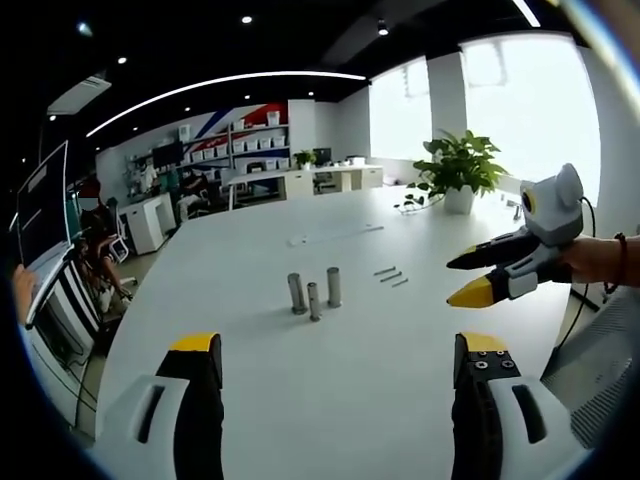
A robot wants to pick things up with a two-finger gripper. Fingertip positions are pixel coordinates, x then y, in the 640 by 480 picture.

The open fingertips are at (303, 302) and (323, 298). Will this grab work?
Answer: Yes

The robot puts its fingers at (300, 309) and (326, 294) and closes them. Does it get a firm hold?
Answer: Yes

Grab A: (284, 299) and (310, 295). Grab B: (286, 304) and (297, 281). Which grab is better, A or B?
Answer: B

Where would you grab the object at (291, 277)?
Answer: [[284, 294], [309, 291]]

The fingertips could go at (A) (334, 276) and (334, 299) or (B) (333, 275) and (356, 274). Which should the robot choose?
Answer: A

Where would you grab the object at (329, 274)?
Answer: [[321, 287], [346, 286]]

